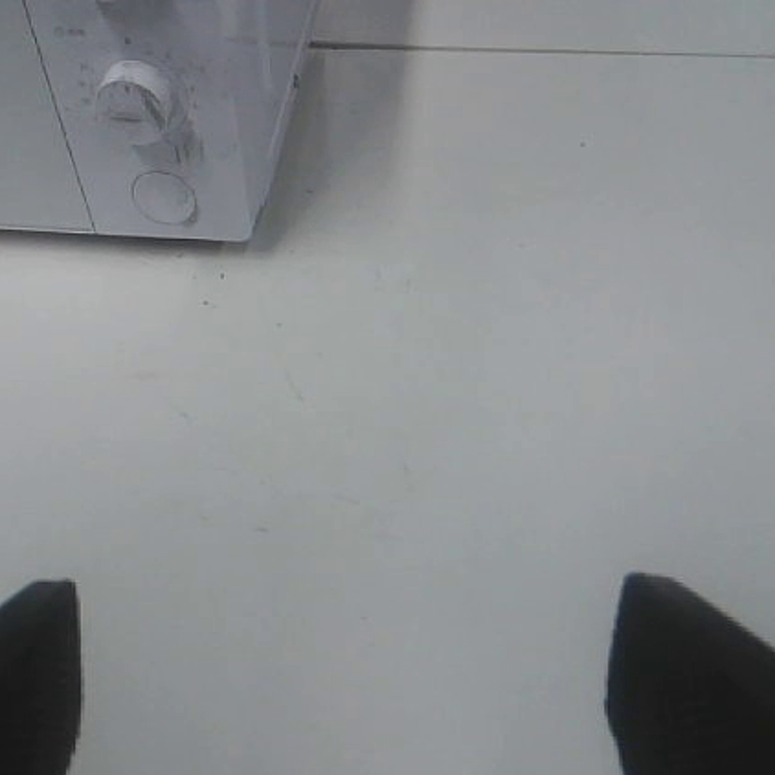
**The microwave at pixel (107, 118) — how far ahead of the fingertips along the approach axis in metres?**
Close to 0.375 m.

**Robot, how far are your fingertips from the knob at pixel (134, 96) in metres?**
0.381 m.

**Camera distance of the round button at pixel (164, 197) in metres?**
I'd say 0.508 m.

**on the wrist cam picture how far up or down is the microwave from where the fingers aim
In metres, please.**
It's 0.042 m up.

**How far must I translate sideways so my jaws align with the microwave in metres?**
0.109 m left, approximately.

